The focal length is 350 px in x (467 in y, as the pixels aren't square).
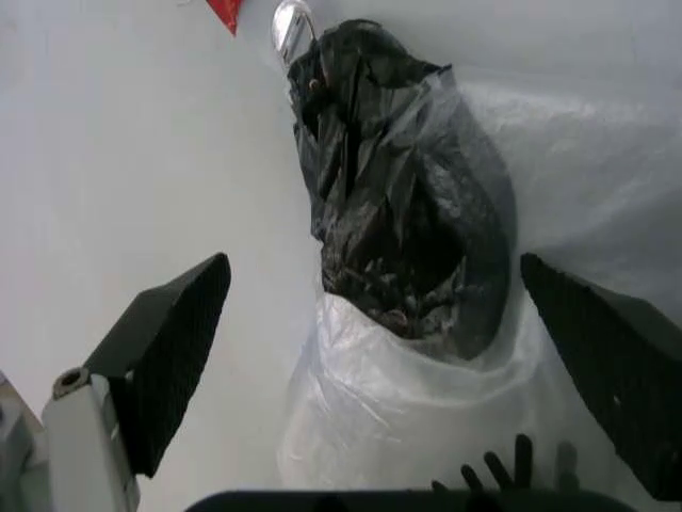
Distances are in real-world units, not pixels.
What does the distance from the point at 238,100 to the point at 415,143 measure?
4.84 inches

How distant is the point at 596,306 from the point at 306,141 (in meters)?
0.128

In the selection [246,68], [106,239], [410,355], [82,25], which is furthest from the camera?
[106,239]

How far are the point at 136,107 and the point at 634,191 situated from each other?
0.915 ft

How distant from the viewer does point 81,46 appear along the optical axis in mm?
248

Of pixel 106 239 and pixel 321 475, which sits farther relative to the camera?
pixel 106 239

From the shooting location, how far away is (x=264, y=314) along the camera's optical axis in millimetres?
253

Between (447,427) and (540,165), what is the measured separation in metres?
0.086

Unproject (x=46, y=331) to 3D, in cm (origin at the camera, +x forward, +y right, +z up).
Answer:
(44.0, -37.9, -7.1)

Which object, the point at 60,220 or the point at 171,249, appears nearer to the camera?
the point at 171,249

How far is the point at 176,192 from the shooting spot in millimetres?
255

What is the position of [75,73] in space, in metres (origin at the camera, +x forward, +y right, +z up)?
(0.260, -0.202, 0.106)

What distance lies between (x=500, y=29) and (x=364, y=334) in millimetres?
113

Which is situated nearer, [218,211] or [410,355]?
[410,355]

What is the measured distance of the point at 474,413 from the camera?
0.450 feet

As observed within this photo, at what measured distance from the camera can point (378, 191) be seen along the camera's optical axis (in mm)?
137

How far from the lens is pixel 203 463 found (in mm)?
377

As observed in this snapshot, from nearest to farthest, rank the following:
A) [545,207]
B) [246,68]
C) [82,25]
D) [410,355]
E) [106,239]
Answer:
[545,207] → [410,355] → [246,68] → [82,25] → [106,239]

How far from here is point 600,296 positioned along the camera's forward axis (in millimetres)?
84

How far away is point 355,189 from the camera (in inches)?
5.64

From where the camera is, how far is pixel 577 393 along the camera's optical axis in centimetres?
11.4

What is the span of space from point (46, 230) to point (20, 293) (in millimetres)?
135

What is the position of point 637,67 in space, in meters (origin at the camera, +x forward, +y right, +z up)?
(0.116, 0.101, 0.048)
